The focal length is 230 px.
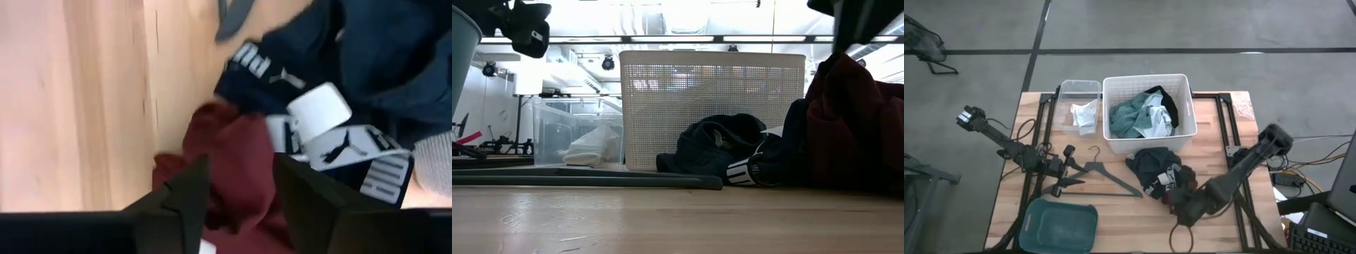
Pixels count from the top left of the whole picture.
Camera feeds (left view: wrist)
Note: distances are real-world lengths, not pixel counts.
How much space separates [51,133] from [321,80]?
0.862ft

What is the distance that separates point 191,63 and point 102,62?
3.48 inches

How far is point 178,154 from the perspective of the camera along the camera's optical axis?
22.9cm

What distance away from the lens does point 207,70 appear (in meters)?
0.240

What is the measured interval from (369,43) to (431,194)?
19.7cm

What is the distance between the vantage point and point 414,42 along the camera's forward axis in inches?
7.66

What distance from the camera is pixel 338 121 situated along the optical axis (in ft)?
0.595

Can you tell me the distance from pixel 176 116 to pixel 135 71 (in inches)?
2.41

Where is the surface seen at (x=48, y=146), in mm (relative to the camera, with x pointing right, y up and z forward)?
(-166, -20, 214)

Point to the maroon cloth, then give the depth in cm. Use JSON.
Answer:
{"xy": [226, 162], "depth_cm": 13.8}

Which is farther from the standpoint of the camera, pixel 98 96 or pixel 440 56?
pixel 98 96

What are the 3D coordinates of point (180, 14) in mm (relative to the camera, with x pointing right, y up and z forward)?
(-47, 117, 240)

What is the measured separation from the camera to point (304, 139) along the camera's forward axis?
0.598 ft

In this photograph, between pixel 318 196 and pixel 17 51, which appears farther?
pixel 17 51

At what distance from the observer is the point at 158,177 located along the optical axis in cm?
21.1

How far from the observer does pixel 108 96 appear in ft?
0.736

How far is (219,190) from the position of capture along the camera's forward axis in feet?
0.454

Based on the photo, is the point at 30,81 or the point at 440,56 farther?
the point at 30,81
